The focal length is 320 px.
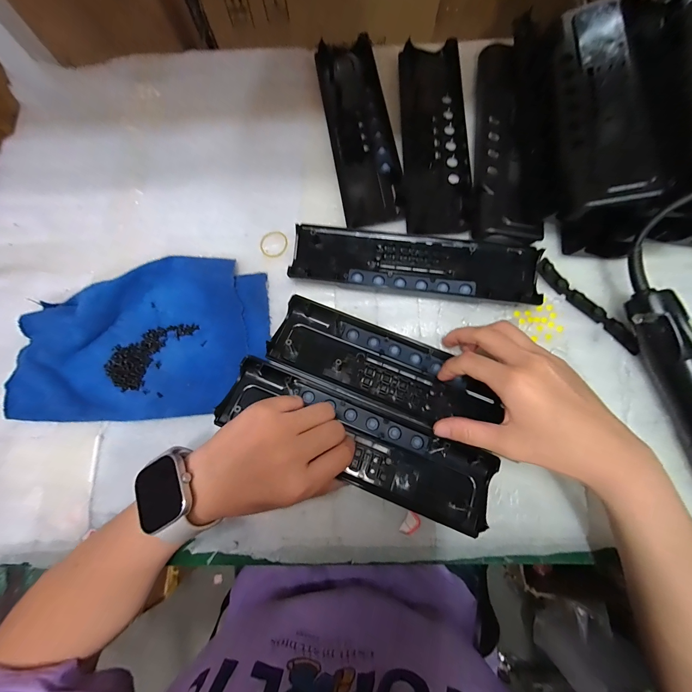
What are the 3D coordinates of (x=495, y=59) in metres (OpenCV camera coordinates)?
(0.173, -0.331, 0.370)

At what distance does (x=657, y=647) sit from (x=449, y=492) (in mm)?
160

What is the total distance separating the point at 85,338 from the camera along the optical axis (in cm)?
31.7

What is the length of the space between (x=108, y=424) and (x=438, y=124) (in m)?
0.476

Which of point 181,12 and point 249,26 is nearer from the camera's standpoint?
point 249,26

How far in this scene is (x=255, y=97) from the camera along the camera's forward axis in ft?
1.258

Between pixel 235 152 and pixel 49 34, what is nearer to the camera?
pixel 235 152

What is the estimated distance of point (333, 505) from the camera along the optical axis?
0.291 m

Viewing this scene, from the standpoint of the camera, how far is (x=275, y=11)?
0.731 meters

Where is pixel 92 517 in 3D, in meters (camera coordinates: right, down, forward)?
(-0.231, 0.156, 0.292)

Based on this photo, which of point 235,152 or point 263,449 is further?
point 235,152

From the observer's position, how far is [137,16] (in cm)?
84.4

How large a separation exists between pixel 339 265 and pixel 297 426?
18.0cm

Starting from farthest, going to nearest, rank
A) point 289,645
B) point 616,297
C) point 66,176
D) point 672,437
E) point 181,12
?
1. point 181,12
2. point 66,176
3. point 616,297
4. point 672,437
5. point 289,645

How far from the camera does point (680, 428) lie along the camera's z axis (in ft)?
0.934

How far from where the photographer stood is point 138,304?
1.083 ft

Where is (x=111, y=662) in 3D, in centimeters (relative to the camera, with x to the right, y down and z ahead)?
(-65.8, 88.7, 89.8)

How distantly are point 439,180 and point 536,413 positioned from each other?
263 millimetres

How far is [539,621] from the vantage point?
855mm

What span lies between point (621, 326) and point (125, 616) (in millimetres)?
504

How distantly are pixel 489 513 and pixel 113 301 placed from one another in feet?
1.346

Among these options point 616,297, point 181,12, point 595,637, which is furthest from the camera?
point 181,12

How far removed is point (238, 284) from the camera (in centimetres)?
32.5
